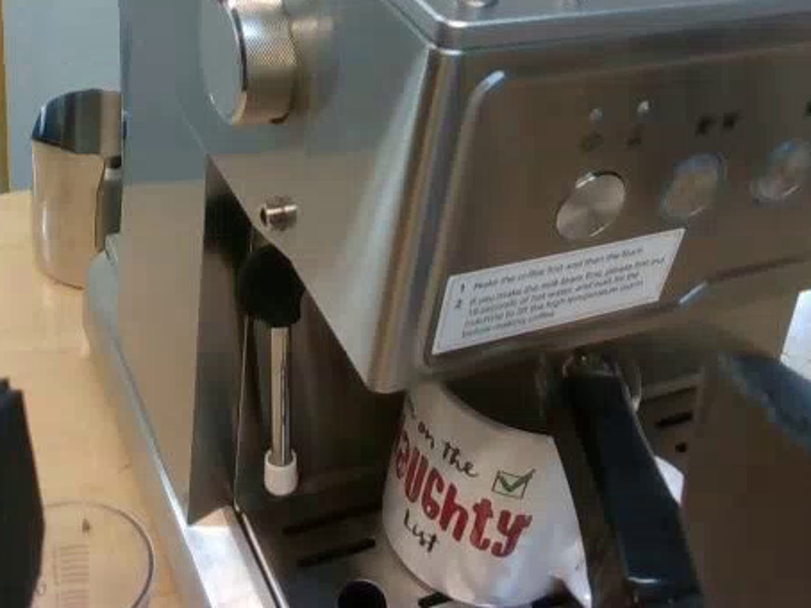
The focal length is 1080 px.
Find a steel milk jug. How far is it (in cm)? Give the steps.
Position in the image: (77, 179)
Edge pixels: (76, 92), (76, 288)
Apparent span = 288 − 92 = 196 px
Actual span ≈ 11.0 cm
Depth = focal length × actual span ÷ apparent span = 1080 × 11.0 ÷ 196 = 60.6 cm
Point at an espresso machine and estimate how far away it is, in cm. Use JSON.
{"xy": [515, 108], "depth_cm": 22.1}
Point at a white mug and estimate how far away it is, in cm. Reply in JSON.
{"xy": [470, 510], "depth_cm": 38.3}
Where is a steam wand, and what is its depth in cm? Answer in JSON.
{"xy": [275, 394], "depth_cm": 39.0}
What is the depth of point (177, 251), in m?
0.39
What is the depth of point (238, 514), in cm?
43.3
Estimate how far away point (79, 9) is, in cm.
114.0
